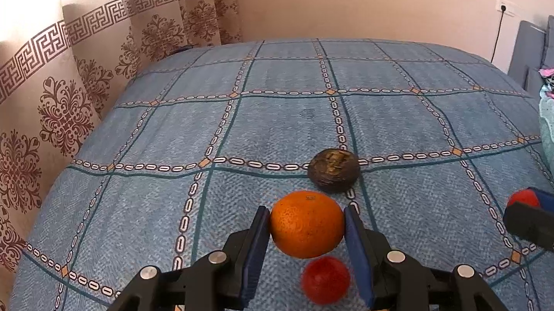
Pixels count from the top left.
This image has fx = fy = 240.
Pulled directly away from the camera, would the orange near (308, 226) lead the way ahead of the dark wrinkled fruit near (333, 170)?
no
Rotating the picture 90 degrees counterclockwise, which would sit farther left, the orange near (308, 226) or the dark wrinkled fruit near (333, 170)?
the dark wrinkled fruit
